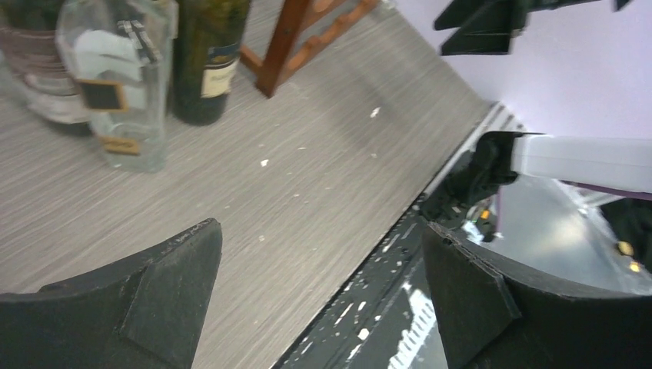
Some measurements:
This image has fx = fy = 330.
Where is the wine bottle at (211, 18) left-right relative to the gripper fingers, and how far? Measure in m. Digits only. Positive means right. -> -0.100
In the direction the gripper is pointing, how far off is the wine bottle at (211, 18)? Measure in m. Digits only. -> 0.223
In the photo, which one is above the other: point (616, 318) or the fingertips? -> the fingertips
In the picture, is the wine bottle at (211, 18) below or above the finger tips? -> above
